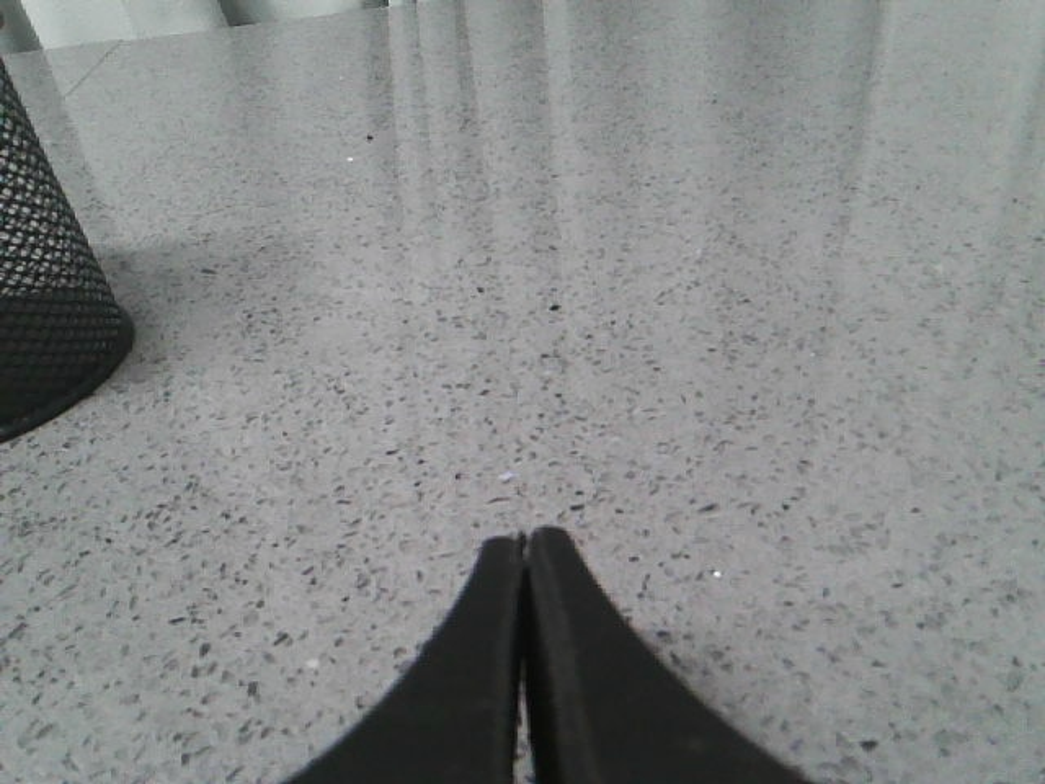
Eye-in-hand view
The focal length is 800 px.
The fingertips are 3.2 cm off the floor.
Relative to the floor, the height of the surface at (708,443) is 0.0 cm.
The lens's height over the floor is 12.8 cm.
